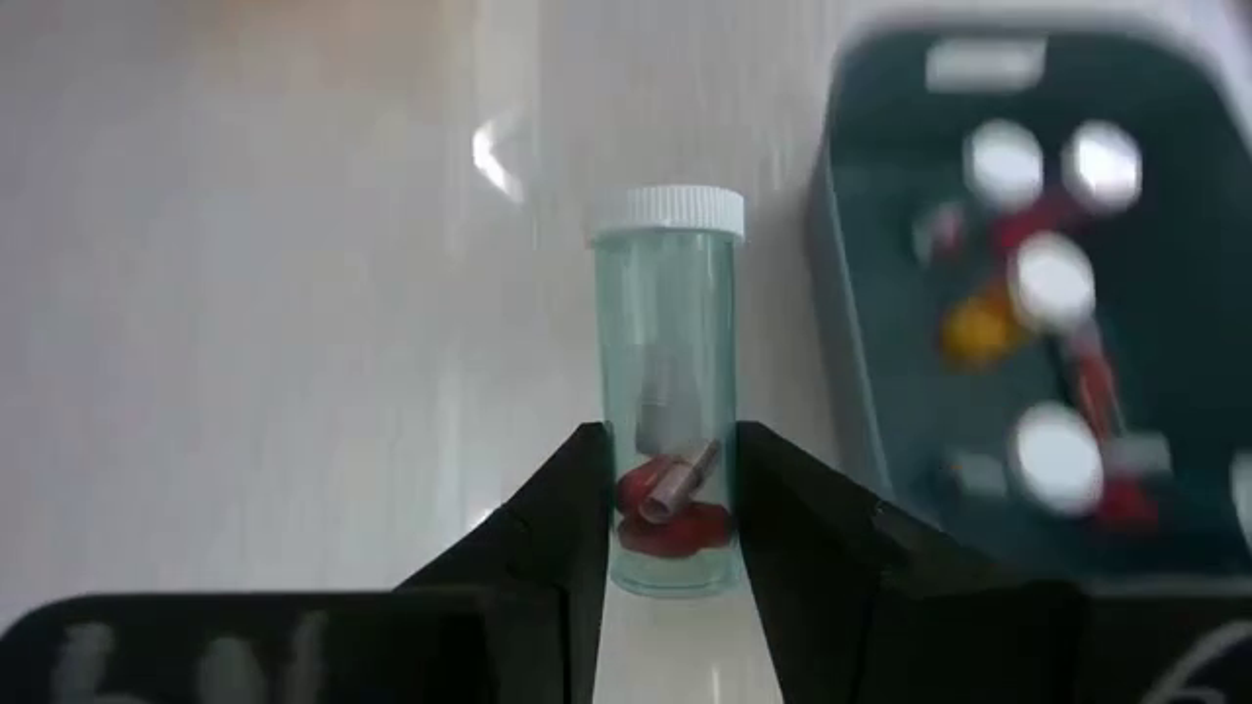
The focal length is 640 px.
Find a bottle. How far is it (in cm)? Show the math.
Pixel: (668, 235)
Opposite edges: (668, 186), (668, 595)
Apparent size = 595 - 186 = 409 px
Actual size ≈ 6.0 cm
Distance = focal length * actual size / apparent size = 640 * 6.0 / 409 = 9.4 cm
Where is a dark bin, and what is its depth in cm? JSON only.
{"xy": [1170, 251], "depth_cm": 24.2}
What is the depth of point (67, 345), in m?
0.25
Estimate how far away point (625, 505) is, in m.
0.10
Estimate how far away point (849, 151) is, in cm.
27.9
